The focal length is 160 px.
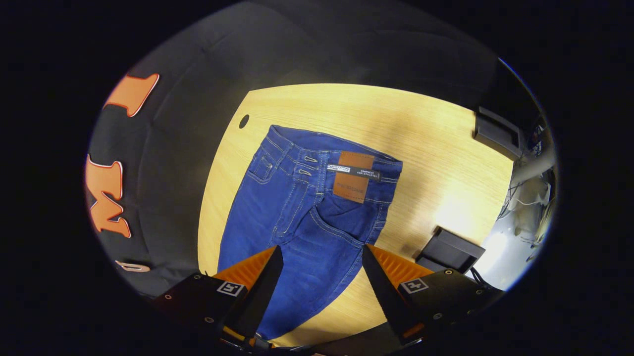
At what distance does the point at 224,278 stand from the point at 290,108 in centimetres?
35.7

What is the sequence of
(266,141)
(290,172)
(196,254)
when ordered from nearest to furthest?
1. (290,172)
2. (266,141)
3. (196,254)

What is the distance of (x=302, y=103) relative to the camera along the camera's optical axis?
0.300 meters

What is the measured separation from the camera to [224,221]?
0.392 metres

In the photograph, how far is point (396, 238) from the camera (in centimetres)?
17.0

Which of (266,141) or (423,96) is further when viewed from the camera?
(266,141)

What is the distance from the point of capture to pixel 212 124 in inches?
17.39

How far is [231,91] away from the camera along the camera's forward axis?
42.6 centimetres

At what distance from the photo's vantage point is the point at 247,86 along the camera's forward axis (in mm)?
465

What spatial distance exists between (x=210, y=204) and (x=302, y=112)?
47.6 centimetres

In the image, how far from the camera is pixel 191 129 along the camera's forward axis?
376 mm

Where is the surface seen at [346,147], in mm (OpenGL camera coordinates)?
(42, 56, -220)

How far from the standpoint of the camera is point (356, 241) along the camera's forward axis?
177 millimetres

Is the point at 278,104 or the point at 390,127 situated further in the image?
the point at 278,104

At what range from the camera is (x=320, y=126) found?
10.30 inches

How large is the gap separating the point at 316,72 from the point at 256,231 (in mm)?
686

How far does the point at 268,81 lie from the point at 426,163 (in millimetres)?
638

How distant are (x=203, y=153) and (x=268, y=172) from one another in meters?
0.376

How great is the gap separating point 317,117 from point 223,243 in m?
0.451

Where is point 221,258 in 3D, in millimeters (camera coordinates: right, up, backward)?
(-306, -276, -378)

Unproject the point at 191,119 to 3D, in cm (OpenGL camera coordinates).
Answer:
(-41.5, 23.2, -35.7)

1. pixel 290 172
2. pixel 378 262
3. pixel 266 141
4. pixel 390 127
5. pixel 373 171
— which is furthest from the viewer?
pixel 266 141
